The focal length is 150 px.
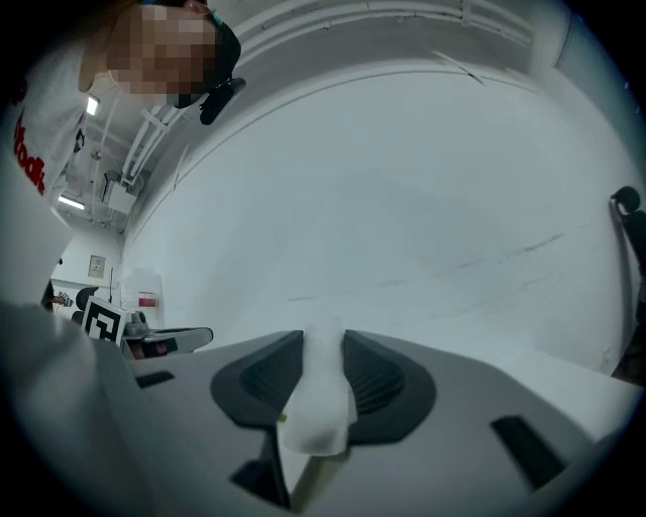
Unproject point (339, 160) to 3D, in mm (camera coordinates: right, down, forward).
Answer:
(52, -300, 423)

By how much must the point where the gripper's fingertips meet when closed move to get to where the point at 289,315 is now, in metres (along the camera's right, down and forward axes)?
(-0.083, 0.104, 0.280)

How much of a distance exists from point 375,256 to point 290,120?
702mm

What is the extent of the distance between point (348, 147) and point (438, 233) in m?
0.37

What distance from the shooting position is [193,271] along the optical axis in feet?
1.86

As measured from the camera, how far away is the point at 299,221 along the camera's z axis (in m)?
0.43

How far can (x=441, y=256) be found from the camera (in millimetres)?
297

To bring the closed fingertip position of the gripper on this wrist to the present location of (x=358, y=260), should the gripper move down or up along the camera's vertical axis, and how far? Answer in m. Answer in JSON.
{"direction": "up", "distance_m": 0.046}

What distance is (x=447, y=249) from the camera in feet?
0.97

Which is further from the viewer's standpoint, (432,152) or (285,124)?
(285,124)

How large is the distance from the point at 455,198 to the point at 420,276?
0.748 feet

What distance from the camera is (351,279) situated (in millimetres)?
354

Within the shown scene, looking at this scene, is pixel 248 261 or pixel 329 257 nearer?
pixel 329 257

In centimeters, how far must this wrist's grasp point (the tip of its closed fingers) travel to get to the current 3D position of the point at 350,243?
28.7

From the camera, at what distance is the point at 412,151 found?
35.6 centimetres

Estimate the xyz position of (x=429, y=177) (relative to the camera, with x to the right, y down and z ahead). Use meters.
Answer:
(0.286, -0.214, 0.331)

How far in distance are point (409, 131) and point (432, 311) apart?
0.53 m

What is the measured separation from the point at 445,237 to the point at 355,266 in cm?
22.8

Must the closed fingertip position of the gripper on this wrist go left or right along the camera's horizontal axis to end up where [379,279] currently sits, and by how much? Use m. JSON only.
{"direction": "right", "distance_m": 0.136}

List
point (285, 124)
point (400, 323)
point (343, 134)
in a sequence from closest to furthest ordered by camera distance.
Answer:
1. point (400, 323)
2. point (343, 134)
3. point (285, 124)

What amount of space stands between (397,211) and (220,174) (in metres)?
0.82

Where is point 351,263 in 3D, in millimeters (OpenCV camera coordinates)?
(70, 15, 360)

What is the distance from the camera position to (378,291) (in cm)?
33.0

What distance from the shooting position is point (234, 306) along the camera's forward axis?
45.3 cm

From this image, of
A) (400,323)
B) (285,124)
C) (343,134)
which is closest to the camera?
(400,323)

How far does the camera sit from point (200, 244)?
0.58 metres

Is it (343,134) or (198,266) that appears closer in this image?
(343,134)
